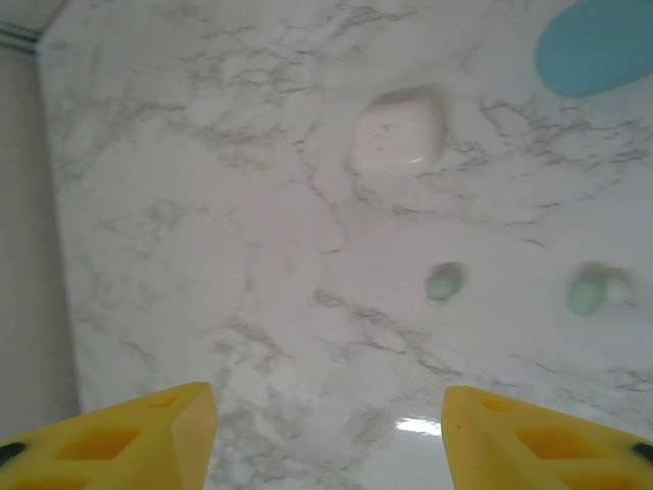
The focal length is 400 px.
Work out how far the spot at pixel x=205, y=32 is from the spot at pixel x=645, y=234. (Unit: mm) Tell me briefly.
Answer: About 390 millimetres apart.
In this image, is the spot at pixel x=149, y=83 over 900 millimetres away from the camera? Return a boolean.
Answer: false
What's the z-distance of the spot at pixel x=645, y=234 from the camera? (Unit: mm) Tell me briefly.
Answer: 192 millimetres.
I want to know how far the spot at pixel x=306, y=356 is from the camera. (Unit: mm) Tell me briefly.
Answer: Approximately 337 millimetres.
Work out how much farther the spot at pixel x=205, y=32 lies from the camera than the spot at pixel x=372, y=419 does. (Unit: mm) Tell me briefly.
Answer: by 88 millimetres
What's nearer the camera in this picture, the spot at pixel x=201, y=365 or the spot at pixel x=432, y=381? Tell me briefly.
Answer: The closer one is the spot at pixel x=432, y=381.
